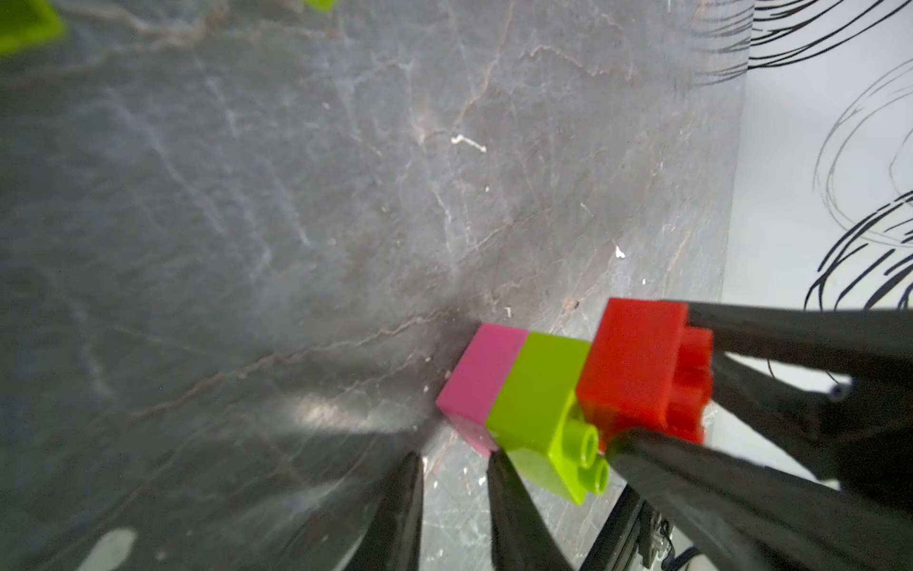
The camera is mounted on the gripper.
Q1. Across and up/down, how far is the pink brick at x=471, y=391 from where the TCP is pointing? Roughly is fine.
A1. 5mm right, 17mm up

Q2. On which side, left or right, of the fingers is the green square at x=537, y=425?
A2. right

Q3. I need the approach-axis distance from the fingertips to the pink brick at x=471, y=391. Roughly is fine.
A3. 12mm

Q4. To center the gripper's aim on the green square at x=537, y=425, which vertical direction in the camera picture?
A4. up

